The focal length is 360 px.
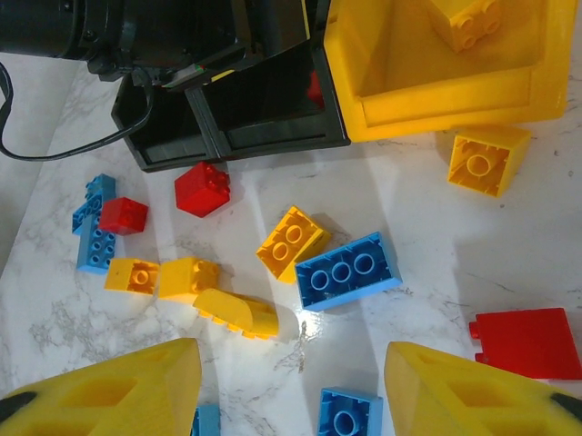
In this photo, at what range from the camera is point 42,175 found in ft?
2.02

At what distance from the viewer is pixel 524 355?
6.70 inches

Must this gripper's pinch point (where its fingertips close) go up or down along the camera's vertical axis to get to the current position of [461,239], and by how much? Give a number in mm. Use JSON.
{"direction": "up", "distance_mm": 25}

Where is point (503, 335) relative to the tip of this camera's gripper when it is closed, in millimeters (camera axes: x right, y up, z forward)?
(105, -21, 84)

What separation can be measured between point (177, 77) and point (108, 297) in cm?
29.0

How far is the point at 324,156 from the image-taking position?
29.3cm

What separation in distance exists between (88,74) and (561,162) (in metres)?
0.72

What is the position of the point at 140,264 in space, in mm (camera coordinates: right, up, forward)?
(-149, -43, 353)

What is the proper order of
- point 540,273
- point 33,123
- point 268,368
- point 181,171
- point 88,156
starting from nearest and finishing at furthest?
1. point 540,273
2. point 268,368
3. point 181,171
4. point 88,156
5. point 33,123

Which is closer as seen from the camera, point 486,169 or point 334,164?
point 486,169

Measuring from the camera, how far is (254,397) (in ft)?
0.85

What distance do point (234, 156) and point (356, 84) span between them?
0.12m

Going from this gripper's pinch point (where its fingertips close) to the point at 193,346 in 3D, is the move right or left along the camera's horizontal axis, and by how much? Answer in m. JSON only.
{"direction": "left", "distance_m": 0.025}

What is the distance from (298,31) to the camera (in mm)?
208

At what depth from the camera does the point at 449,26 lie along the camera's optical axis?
234 millimetres

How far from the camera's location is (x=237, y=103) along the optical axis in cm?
31.4

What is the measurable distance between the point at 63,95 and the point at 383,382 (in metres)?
0.81

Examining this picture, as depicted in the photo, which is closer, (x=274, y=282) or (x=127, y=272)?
(x=274, y=282)

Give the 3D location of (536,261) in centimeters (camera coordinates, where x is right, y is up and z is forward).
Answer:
(13.3, -2.2, 19.2)

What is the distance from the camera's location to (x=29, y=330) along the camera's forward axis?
0.47 m

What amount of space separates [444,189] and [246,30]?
15.2cm

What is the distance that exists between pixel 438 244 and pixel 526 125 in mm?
89

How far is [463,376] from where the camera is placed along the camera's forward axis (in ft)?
0.23

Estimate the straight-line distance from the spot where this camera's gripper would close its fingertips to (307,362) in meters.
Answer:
0.17

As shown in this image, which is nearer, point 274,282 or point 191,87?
point 191,87

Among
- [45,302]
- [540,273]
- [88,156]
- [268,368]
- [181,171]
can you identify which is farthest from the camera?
[88,156]

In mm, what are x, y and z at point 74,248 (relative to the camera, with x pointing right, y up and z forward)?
(-290, -37, 476)
